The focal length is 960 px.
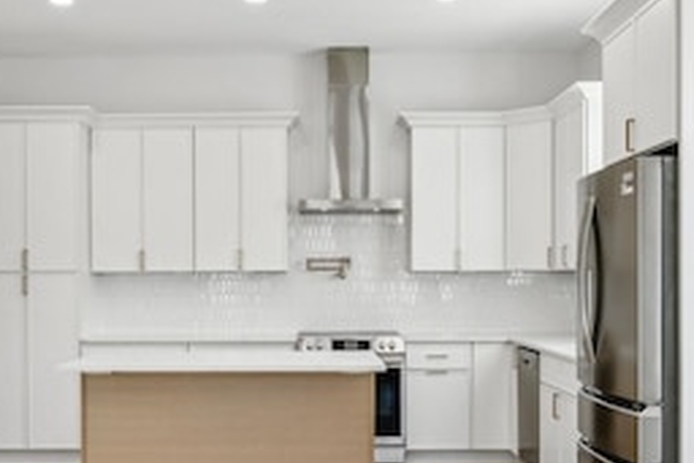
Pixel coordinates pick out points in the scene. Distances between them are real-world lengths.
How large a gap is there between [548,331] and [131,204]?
2.98m

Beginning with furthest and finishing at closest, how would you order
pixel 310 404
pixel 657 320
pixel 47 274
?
pixel 47 274
pixel 310 404
pixel 657 320

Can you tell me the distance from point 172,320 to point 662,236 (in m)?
3.96

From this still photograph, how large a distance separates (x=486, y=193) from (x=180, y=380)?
108 inches

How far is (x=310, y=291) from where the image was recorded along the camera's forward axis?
21.8 ft

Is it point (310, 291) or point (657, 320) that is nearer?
point (657, 320)

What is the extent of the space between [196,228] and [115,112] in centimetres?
107

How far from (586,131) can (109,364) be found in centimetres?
301

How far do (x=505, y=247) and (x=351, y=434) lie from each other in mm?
2283

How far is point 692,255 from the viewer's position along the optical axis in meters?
3.40

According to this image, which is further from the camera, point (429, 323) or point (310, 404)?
point (429, 323)

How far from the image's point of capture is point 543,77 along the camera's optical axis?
6.81 meters

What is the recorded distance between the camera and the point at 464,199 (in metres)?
6.37

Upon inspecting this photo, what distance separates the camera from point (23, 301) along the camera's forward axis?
6.05 m

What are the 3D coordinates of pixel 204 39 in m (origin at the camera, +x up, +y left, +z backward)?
(1.24, 0.93, -6.26)

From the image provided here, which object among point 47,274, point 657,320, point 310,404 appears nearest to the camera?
point 657,320

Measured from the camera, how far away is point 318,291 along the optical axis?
664cm

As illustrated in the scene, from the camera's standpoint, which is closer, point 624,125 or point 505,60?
point 624,125

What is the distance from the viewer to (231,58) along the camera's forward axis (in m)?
6.71

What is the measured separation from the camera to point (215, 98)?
22.0 ft

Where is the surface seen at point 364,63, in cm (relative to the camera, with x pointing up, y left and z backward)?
(112, -11, -653)

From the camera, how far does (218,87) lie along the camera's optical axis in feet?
22.0

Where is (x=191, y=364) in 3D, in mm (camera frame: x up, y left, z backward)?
(-613, 719, -4333)
